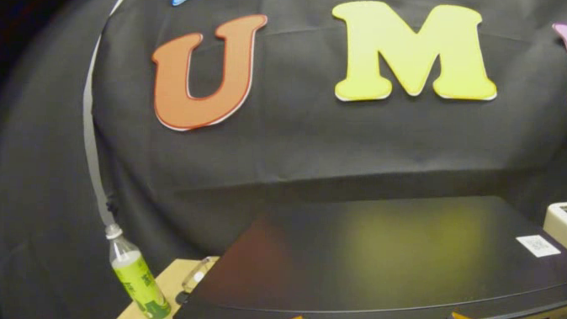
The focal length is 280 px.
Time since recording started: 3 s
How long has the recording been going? The recording has been going for 3 seconds.
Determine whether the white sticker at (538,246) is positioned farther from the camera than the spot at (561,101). No
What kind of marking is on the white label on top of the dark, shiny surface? It has a square, dark-patterned code that looks like a QR code.
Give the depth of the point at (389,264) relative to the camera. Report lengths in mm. 177 millimetres
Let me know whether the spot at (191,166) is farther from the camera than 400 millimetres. Yes
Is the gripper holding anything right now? No, I can't see the gripper holding anything in this view.
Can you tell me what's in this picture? A glossy black surface with a white label sits in front of a black cloth backdrop decorated with colorful letters, with a bottle with a green label on the left.
